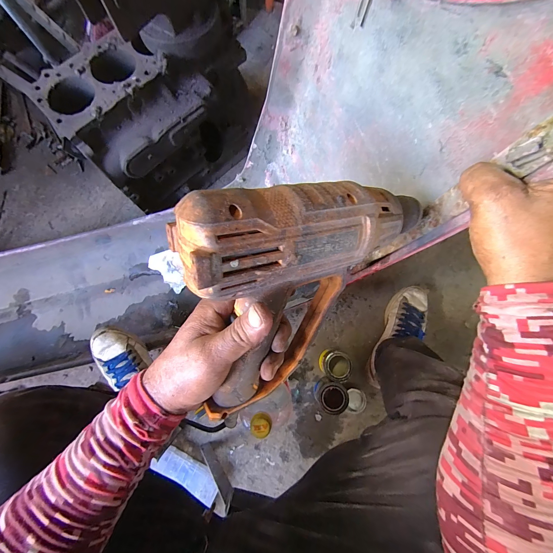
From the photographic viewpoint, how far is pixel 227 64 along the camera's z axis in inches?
24.88

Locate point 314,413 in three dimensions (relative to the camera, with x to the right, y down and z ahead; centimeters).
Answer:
(9.9, 35.5, 69.0)

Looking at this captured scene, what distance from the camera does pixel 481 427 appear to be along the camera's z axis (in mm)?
192

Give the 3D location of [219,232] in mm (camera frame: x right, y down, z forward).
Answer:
(-32, -25, 147)

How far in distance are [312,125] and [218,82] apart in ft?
1.164

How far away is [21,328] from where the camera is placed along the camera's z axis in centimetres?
72.8

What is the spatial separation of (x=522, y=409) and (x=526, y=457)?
3.0 cm

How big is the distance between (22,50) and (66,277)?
77.6 centimetres

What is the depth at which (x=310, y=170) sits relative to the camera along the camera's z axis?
0.504m

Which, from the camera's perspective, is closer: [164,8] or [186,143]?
[164,8]

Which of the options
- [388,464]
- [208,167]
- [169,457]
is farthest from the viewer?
[208,167]

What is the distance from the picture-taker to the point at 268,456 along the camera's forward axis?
67.2 centimetres

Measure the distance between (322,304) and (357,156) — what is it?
0.246 meters

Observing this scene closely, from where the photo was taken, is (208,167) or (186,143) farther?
(208,167)

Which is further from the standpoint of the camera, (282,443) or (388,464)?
(282,443)

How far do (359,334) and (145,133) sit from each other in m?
0.711

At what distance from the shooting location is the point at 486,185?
0.184m

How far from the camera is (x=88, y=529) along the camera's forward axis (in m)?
0.189

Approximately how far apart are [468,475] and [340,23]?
1.561ft

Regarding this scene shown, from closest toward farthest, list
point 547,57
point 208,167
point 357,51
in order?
1. point 547,57
2. point 357,51
3. point 208,167

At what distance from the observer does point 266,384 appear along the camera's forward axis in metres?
0.256

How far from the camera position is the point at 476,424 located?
19.6 cm

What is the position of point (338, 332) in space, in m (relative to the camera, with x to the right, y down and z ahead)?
(0.171, 0.154, 0.737)
